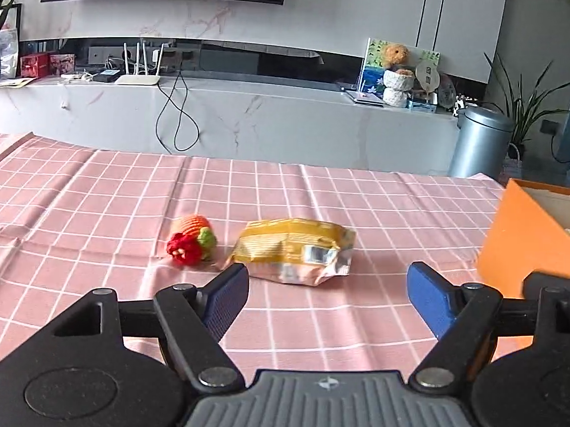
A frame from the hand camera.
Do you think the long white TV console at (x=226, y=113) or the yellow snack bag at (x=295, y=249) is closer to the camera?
The yellow snack bag.

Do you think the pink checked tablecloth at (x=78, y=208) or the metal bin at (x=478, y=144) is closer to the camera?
The pink checked tablecloth.

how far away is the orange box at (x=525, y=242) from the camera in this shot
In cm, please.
31.5 cm.

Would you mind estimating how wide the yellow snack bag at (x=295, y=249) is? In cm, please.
6.3 cm.

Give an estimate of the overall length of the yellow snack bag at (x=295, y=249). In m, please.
0.109 m.

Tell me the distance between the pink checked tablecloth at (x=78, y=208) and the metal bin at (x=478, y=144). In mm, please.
1509 mm.

